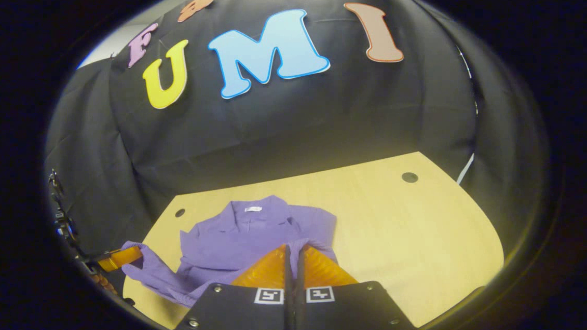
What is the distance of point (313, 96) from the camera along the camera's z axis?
0.440 meters

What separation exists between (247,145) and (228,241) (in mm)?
348

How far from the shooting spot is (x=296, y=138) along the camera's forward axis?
516 millimetres

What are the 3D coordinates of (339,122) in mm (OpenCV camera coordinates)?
(140, -146, 478)

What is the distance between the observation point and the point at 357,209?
37.3 centimetres

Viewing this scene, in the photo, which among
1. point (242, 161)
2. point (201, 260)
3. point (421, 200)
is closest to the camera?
point (201, 260)

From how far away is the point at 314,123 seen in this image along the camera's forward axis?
48.4 centimetres

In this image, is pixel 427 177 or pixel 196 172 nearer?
pixel 427 177

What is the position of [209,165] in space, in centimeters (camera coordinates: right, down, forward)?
(-33.1, 0.1, 60.3)

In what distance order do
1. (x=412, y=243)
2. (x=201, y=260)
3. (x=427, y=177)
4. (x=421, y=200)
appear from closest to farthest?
(x=412, y=243)
(x=201, y=260)
(x=421, y=200)
(x=427, y=177)

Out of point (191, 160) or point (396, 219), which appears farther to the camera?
point (191, 160)

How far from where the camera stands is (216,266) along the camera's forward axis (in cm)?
25.8

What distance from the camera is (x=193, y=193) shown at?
25.95 inches

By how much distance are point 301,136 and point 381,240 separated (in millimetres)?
393

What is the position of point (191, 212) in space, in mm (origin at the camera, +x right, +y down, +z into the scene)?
(-386, 202, 522)

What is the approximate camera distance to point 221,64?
0.417 metres

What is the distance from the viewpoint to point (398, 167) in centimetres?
47.2

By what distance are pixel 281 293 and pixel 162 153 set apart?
0.802 m

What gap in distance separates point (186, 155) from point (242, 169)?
0.863 ft

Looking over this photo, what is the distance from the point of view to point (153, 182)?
2.142 ft

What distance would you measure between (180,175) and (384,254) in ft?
2.652

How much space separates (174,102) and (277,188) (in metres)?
0.556

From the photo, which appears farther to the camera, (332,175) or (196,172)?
(196,172)
